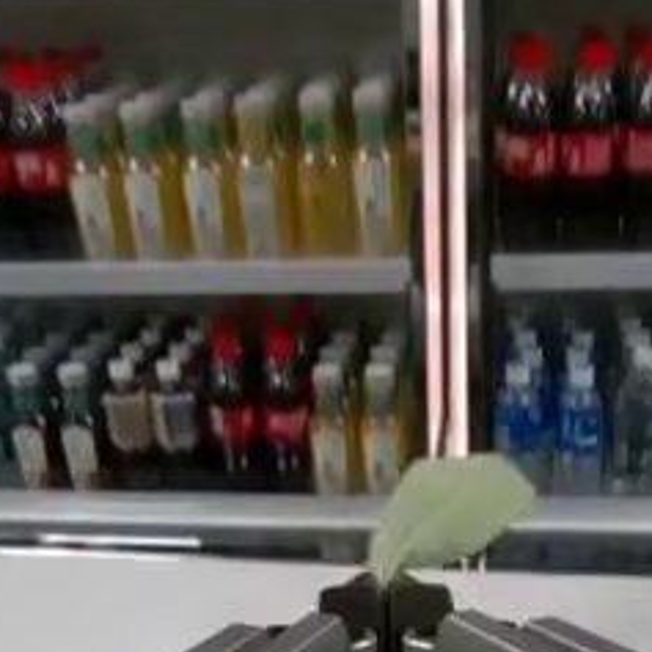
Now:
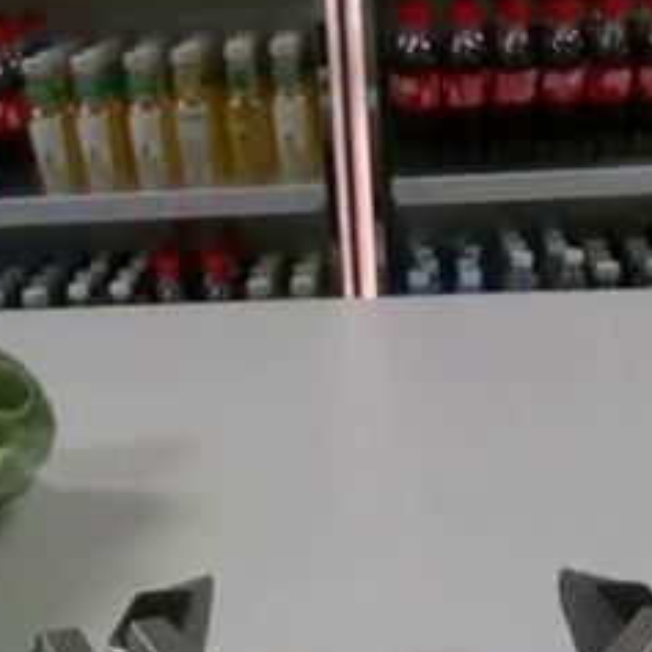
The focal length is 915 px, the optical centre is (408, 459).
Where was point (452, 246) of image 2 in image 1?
[559, 330]
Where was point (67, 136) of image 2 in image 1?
[112, 195]
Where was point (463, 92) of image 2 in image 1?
[586, 156]
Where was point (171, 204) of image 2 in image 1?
[229, 277]
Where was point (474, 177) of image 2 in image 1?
[594, 260]
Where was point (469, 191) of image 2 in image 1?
[586, 276]
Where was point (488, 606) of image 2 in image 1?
out of view
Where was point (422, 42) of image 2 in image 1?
[537, 93]
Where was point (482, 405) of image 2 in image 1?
out of view
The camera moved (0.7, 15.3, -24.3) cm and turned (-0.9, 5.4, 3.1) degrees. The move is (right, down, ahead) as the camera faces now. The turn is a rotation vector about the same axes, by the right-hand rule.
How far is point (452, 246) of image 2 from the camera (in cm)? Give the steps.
Same point in image 1: (559, 330)
Lens distortion: small
With the camera's turn undone = (559, 330) rotated by (0.9, -5.4, -3.1) degrees = (464, 311)
Parallax in y = 311 − 246 = 65 px
Pixels from centre = 311 − 459 = -148 px
Depth = (focal length × move down − pixels from centre × move ahead) / parallax = (915 × 15.3 − (-148) × (-24.3)) / 65 = (13999.5 − 3596.4) / 65 = 10403.1 / 65 = 160.0 cm
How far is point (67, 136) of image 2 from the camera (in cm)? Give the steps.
Same point in image 1: (112, 195)
Lens distortion: small
With the camera's turn undone = (112, 195) rotated by (0.9, -5.4, -3.1) degrees = (-3, 189)
Parallax in x = -3 − 67 = -70 px
Pixels from centre = -3 − 408 = -411 px
Depth = (focal length × move right − pixels from centre × move ahead) / parallax = (915 × 0.7 − (-411) × (-24.3)) / (-70) = (640.5 − 9987.3) / (-70) = -9346.8 / (-70) = 133.5 cm
